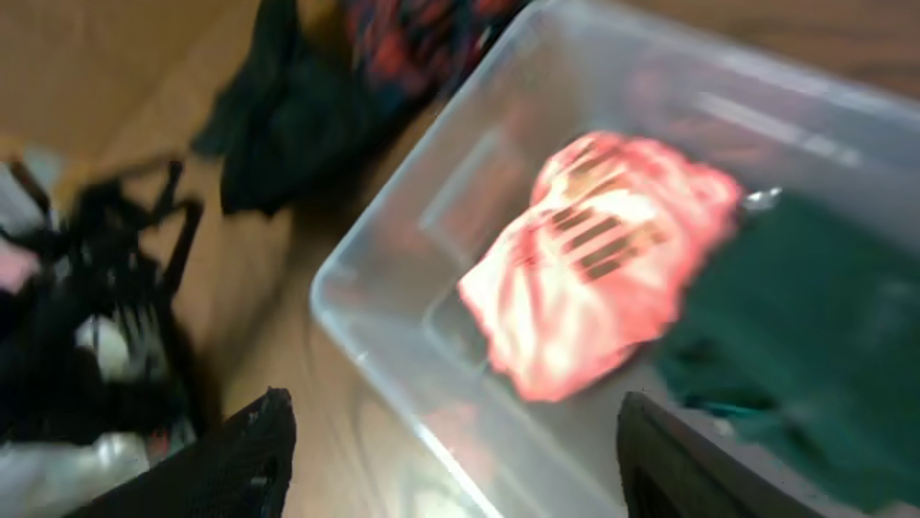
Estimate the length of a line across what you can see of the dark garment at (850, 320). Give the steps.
Real size: about 13.3 cm
Edge pixels: (770, 450), (896, 247)
Size in the image = sqrt((896 - 770)^2 + (450 - 247)^2) = 239 px
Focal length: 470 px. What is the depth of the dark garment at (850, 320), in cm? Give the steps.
Distance = focal length * real size / size in the image = 470 * 13.3 / 239 = 26.2 cm
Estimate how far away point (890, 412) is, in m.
0.23
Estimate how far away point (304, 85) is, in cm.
52.0
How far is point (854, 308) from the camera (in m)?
0.25
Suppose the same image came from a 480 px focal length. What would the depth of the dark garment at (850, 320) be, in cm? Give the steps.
Distance = focal length * real size / size in the image = 480 * 13.3 / 239 = 26.7 cm
